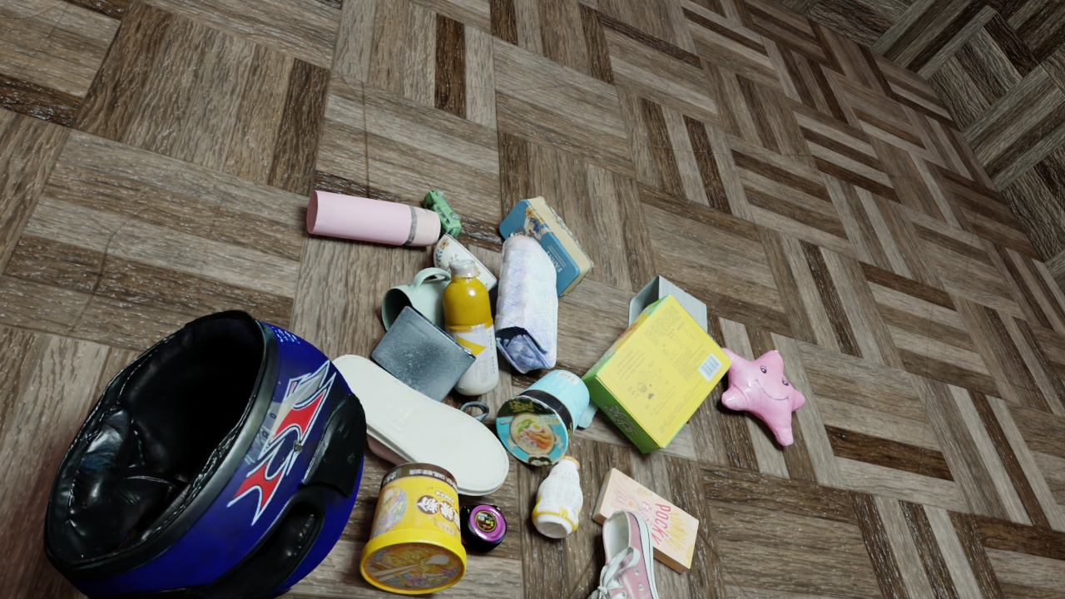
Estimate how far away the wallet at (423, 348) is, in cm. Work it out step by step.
Opposite edges: (387, 330), (457, 382)
Real size ~ 12.0 cm
Size in the image = sqrt((457 - 387)**2 + (382 - 330)**2) = 87 px
Focal length ~ 760 px
Distance = focal length * real size / size in the image = 760 * 12.0 / 87 = 104.8 cm
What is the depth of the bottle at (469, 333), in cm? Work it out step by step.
Opposite edges: (459, 259), (481, 395)
Real size ~ 19.3 cm
Size in the image = sqrt((481 - 459)**2 + (395 - 259)**2) = 138 px
Distance = focal length * real size / size in the image = 760 * 19.3 / 138 = 106.3 cm
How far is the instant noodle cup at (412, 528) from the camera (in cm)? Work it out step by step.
Opposite edges: (412, 463), (412, 594)
Real size ~ 15.4 cm
Size in the image = 594 - 463 = 131 px
Distance = focal length * real size / size in the image = 760 * 15.4 / 131 = 89.3 cm
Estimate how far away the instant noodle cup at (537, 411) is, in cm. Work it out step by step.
Opposite edges: (504, 447), (588, 389)
Real size ~ 14.6 cm
Size in the image = sqrt((588 - 504)**2 + (447 - 389)**2) = 102 px
Distance = focal length * real size / size in the image = 760 * 14.6 / 102 = 108.8 cm
